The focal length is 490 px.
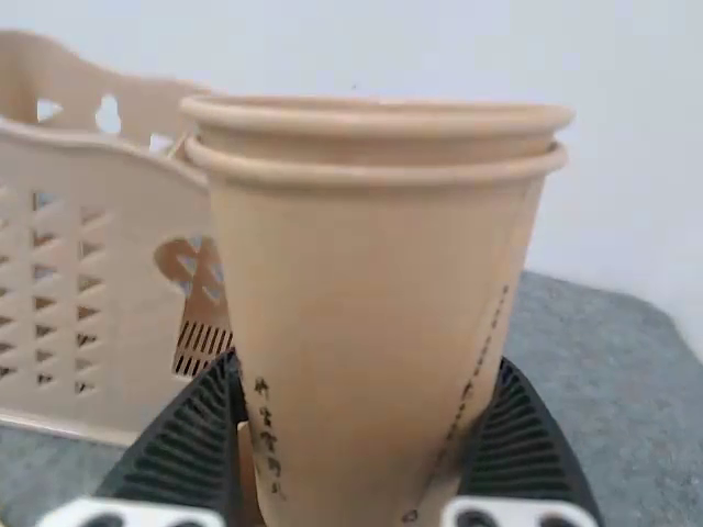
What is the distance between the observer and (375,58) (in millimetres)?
417

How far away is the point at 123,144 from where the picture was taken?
15.2 cm

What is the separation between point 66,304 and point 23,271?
0.75 inches

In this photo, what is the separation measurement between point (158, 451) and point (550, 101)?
1.468 feet

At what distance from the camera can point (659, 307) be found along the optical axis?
1.826 feet

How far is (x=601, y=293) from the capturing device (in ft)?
1.700

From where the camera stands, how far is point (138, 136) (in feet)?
0.727

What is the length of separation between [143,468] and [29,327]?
0.497 ft

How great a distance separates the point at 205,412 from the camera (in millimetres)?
95

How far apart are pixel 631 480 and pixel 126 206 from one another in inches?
13.28

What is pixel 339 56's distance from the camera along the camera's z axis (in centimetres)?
41.3

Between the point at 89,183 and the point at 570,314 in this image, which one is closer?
the point at 89,183

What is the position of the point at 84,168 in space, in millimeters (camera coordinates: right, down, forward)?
(-86, -30, 154)

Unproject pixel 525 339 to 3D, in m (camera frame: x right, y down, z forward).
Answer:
(0.133, 0.062, 0.404)

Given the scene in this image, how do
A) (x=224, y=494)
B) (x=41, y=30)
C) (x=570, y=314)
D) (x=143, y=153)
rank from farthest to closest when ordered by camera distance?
(x=570, y=314) → (x=41, y=30) → (x=143, y=153) → (x=224, y=494)

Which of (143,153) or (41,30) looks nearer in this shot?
(143,153)

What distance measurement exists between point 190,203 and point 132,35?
299 mm

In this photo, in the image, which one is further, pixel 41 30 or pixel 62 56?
pixel 41 30

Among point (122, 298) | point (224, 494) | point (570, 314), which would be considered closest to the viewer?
point (224, 494)

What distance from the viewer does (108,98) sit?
21.9cm

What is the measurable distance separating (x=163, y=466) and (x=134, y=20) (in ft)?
1.302

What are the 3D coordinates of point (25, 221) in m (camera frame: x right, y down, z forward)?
(-0.113, -0.014, 0.166)

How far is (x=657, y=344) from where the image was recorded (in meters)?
0.474
